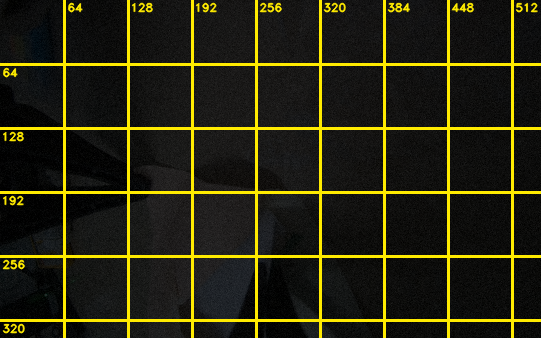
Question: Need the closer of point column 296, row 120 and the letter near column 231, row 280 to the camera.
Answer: That would be point column 296, row 120.

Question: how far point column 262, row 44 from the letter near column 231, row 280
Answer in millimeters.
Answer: Somewhere around 118 millimetres.

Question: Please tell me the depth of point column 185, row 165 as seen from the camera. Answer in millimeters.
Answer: 120 millimetres, roughly.

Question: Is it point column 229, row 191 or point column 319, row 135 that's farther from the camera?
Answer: Probably point column 229, row 191.

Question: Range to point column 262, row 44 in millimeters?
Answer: 82 millimetres or so.

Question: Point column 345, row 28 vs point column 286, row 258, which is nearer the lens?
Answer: Closer: point column 345, row 28

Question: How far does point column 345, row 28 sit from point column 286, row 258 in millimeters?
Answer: They're about 91 millimetres apart.

